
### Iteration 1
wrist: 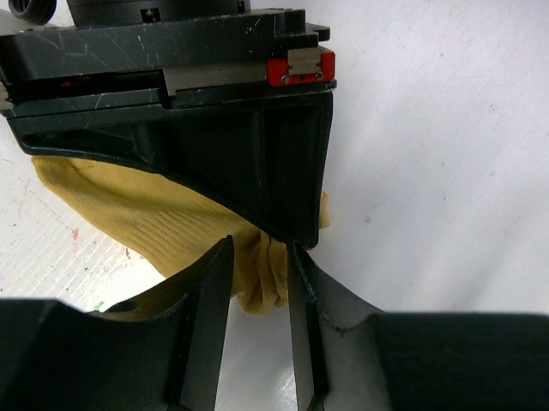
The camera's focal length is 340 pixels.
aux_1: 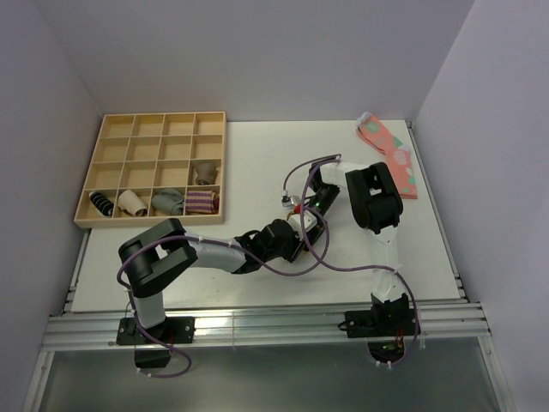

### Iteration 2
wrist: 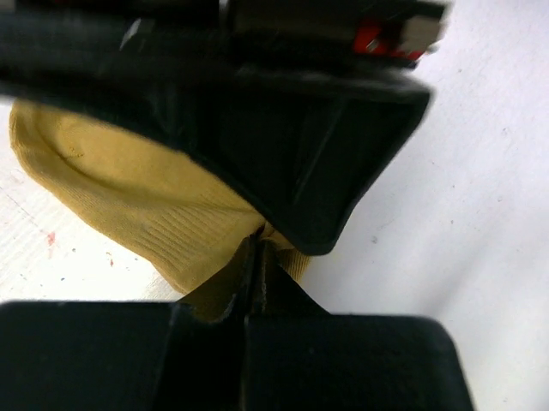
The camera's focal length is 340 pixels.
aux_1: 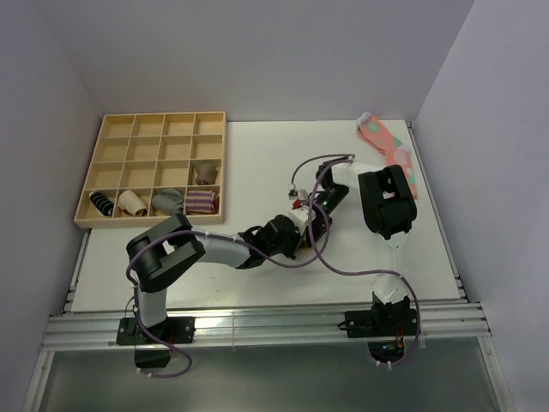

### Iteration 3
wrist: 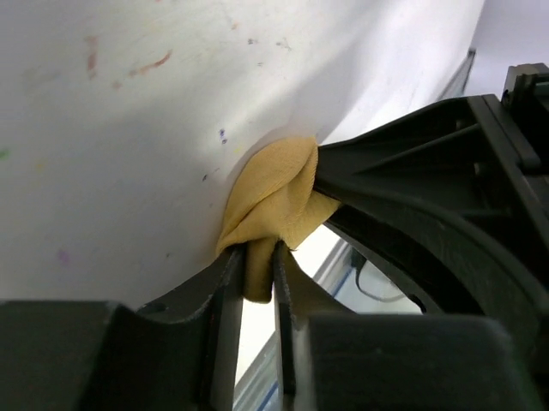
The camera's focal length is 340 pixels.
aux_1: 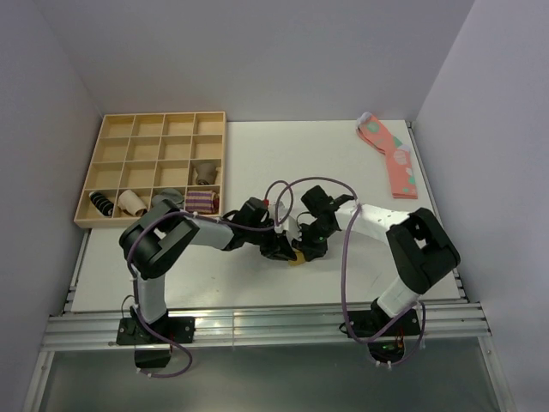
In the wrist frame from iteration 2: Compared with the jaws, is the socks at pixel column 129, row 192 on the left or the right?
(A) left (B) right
(A)

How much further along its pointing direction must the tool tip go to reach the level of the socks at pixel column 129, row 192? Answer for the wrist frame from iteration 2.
0.019m

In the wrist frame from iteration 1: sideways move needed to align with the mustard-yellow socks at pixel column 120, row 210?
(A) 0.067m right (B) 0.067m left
(B)

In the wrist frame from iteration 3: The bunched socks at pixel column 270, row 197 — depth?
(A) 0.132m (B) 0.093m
(A)

